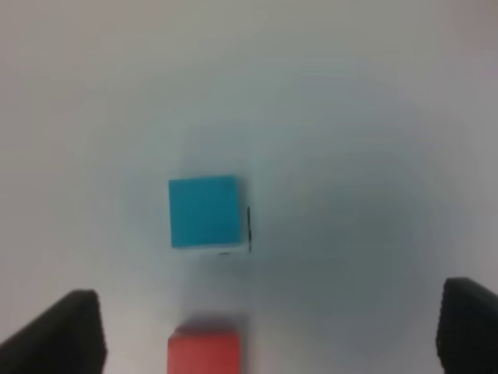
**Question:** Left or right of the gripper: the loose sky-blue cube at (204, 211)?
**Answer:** left

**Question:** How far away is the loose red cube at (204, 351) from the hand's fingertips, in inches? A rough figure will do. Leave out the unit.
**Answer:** 6

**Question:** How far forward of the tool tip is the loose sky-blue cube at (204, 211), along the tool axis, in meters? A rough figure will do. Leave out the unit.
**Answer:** 0.15

